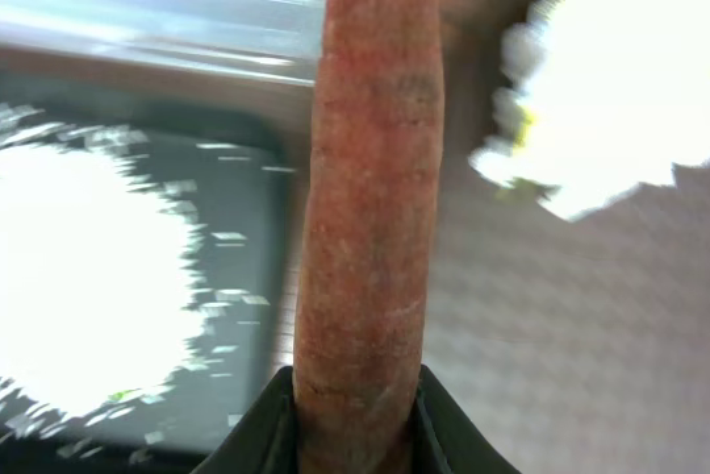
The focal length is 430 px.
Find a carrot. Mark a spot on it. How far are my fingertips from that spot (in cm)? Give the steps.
Where the fingertips would meet: pixel (343, 389), depth ≈ 9.5 cm
Carrot: pixel (378, 113), depth ≈ 6.6 cm
Forward = object depth - fingertip depth = 6.6 - 9.5 = -2.9 cm
Right of the fingertips ≈ 0.6 cm
Down from the fingertips ≈ -5.3 cm
Distance = √(forward² + right² + down²) = √((-2.9)² + 0.6² + (-5.3)²) = 6.1 cm
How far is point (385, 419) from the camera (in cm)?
7.2
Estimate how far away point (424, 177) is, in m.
0.07
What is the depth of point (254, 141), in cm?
21.1
